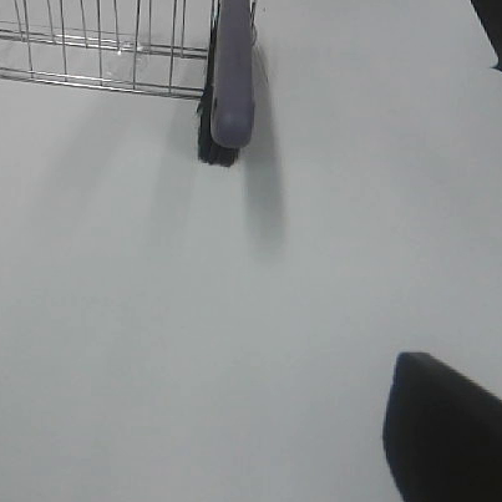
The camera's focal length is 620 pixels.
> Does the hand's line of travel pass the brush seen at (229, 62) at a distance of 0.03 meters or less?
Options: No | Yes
No
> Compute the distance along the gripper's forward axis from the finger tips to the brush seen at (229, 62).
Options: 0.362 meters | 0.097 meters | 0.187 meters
0.362 meters
